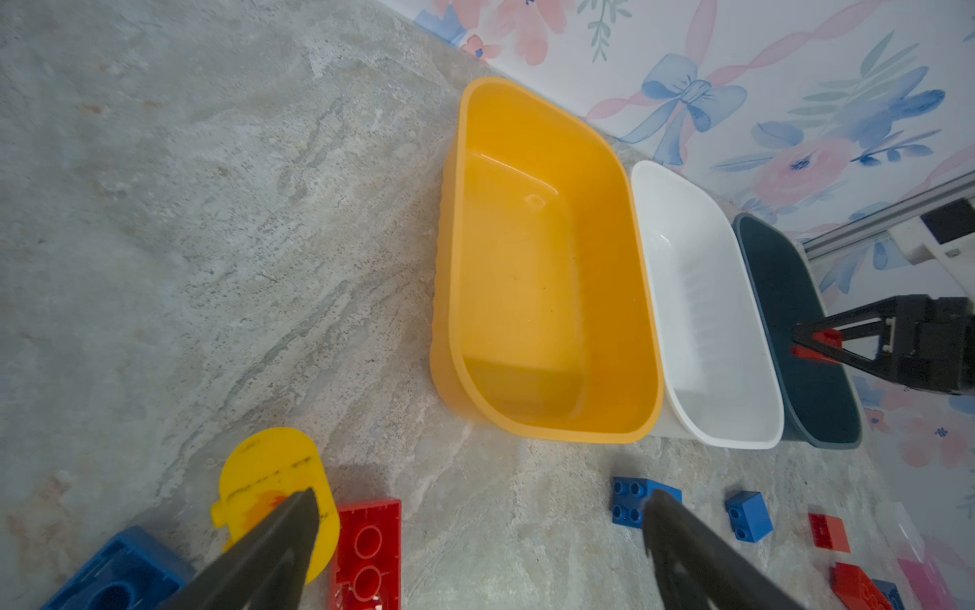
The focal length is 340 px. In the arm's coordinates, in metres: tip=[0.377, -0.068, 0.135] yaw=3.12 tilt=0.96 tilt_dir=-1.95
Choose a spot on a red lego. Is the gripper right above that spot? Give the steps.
Red lego: pixel (370, 535)
Going straight down, the gripper lands at: (380, 491)
Gap right in the picture ≈ -0.008 m
Gap up in the picture ≈ -0.017 m
Picture right, in the arm's axes = (cos(yaw), sin(yaw)) = (cos(3.12), sin(3.12)) = (-1.000, 0.022)
Picture up, in the arm's axes = (-sin(yaw), cos(yaw)) = (-0.022, -1.000)
Move = gap right * picture right + gap up * picture up = -0.008 * (-1.000, 0.022) + (-0.017) * (-0.022, -1.000) = (0.008, 0.017) m
Target = tip + move = (0.377, -0.068) + (0.008, 0.017) = (0.385, -0.051) m
Length of the move = sqrt(0.008^2 + 0.017^2) = 0.019 m
Lined up (within 0.02 m)? 0.019 < 0.02, so yes
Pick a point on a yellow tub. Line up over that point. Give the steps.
Yellow tub: pixel (543, 350)
Going straight down, the gripper lands at: (380, 491)
Gap right in the picture ≈ 0.119 m
Gap up in the picture ≈ 0.094 m
Picture right, in the arm's axes = (cos(yaw), sin(yaw)) = (cos(3.12), sin(3.12)) = (-1.000, 0.022)
Picture up, in the arm's axes = (-sin(yaw), cos(yaw)) = (-0.022, -1.000)
Move = gap right * picture right + gap up * picture up = 0.119 * (-1.000, 0.022) + 0.094 * (-0.022, -1.000) = (-0.121, -0.091) m
Target = tip + move = (0.377, -0.068) + (-0.121, -0.091) = (0.256, -0.159) m
Length of the move = sqrt((-0.121)^2 + (-0.091)^2) = 0.151 m
Lined up to begin with (within 0.02 m)? 0.151 >= 0.02, so no
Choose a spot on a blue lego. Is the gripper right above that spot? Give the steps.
Blue lego: pixel (133, 573)
Going straight down, the gripper lands at: (380, 491)
Gap right in the picture ≈ -0.097 m
Gap up in the picture ≈ -0.023 m
Picture right, in the arm's axes = (cos(yaw), sin(yaw)) = (cos(3.12), sin(3.12)) = (-1.000, 0.022)
Picture up, in the arm's axes = (-sin(yaw), cos(yaw)) = (-0.022, -1.000)
Move = gap right * picture right + gap up * picture up = -0.097 * (-1.000, 0.022) + (-0.023) * (-0.022, -1.000) = (0.098, 0.021) m
Target = tip + move = (0.377, -0.068) + (0.098, 0.021) = (0.475, -0.047) m
Length of the move = sqrt(0.098^2 + 0.021^2) = 0.100 m
Lined up (within 0.02 m)? 0.100 >= 0.02, so no
